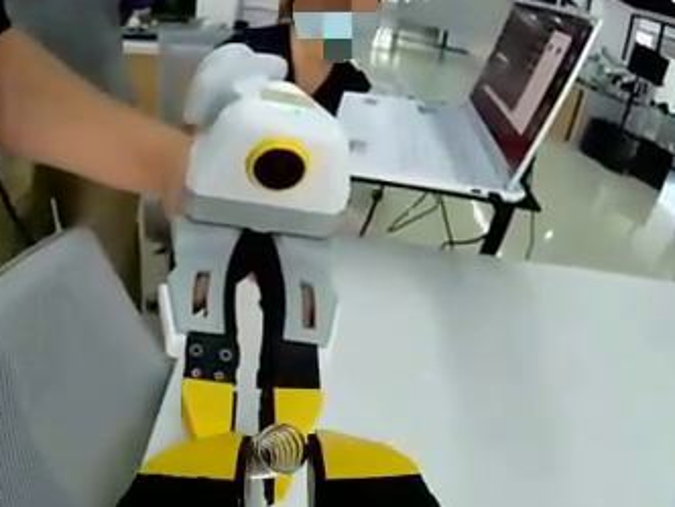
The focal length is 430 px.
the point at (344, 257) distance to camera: 23.6 inches
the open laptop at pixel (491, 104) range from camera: 24.9 inches
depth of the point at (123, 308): 13.2 inches
